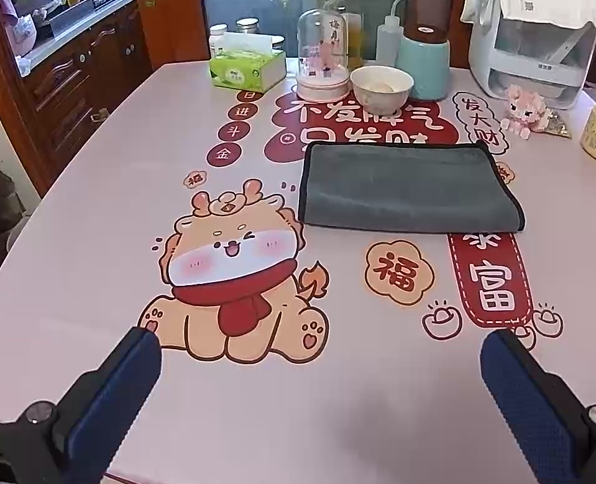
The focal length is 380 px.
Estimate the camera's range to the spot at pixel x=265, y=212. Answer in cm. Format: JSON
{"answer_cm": 49.9}
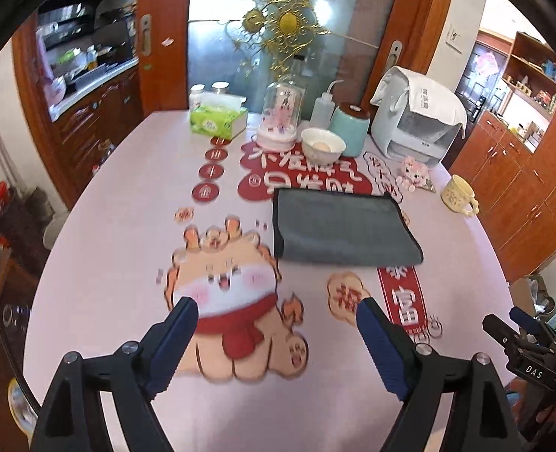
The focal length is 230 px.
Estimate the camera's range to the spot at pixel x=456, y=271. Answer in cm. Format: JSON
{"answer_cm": 42.0}
